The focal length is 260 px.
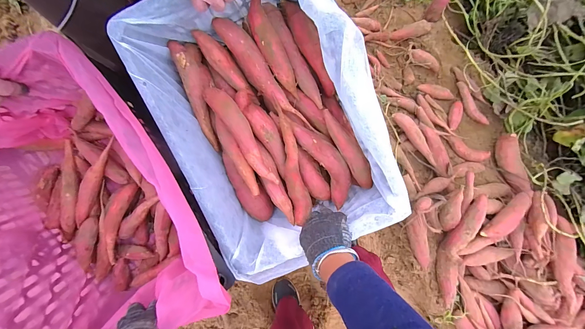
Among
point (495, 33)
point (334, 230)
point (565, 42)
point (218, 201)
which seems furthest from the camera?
point (495, 33)

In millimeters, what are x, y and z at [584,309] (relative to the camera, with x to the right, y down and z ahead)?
(945, 471, 838)

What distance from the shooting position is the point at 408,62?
0.925 m

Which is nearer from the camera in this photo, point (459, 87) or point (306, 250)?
point (306, 250)

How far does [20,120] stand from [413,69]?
3.550ft

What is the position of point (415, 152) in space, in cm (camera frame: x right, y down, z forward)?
(42.1, -4.1, 88.9)

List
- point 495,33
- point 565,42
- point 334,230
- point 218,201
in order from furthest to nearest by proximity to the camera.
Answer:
1. point 495,33
2. point 565,42
3. point 218,201
4. point 334,230

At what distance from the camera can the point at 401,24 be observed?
0.959 meters

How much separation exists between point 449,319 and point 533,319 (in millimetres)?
244

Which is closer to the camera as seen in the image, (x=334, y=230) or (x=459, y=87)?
(x=334, y=230)

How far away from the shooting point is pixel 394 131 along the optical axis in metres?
0.869

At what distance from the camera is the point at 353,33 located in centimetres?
38.7

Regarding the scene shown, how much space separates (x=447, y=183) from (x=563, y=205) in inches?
15.20

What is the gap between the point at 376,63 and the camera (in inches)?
34.69

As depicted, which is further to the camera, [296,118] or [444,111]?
[444,111]

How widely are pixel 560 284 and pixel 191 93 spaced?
3.964 feet

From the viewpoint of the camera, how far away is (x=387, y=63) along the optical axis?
36.84 inches

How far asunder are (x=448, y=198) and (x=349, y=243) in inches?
20.62

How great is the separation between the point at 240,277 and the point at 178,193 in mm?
197

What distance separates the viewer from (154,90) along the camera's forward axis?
0.444 m

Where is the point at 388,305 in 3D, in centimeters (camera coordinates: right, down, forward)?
(10.8, 16.0, 29.3)

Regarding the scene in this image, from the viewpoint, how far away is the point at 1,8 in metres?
1.114

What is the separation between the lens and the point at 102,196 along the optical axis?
0.581 m
